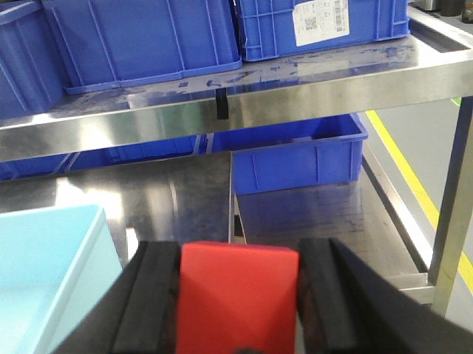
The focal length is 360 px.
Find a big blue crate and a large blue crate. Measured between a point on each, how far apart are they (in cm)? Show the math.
Big blue crate: at (267, 26), depth ≈ 67.0 cm
Large blue crate: at (117, 43), depth ≈ 67.1 cm
Gap across the image ≈ 27.6 cm
Depth gap = 67.1 − 67.0 = 0.1 cm
Straight-line distance = √(gap across the image² + depth gap²) = √(27.6² + 0.1²) = 27.6 cm
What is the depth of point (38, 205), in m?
0.557
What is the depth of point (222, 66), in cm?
68.5
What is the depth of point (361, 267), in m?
0.092
